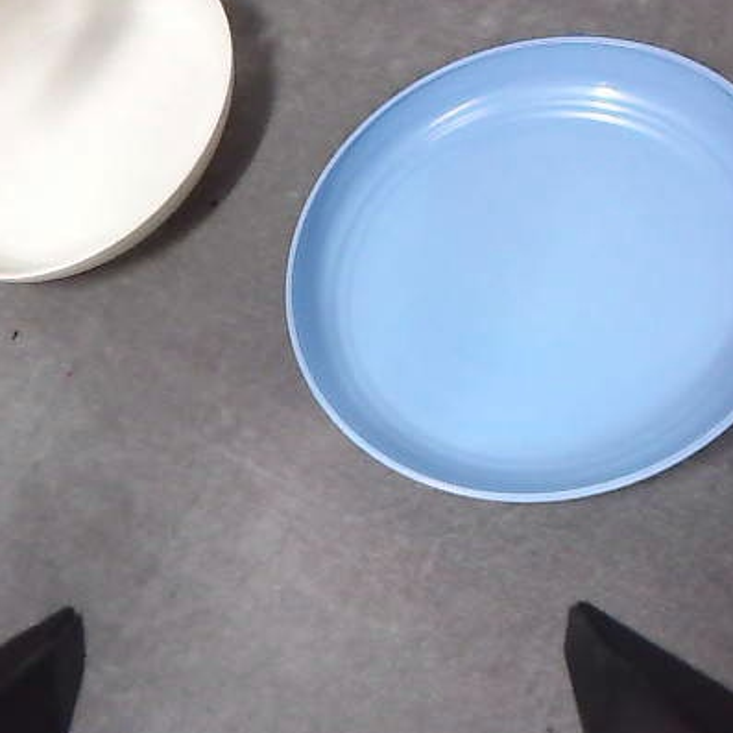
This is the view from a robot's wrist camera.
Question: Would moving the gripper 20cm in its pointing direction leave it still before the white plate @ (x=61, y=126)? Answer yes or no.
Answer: yes

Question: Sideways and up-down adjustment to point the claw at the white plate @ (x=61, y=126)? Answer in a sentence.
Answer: Slide 14.3cm left and 6.3cm up.

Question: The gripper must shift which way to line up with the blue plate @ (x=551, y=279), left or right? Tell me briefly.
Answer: Right, judging by the image.

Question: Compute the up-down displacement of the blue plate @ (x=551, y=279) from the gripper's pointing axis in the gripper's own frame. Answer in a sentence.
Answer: Moving 0.7cm up aligns it.

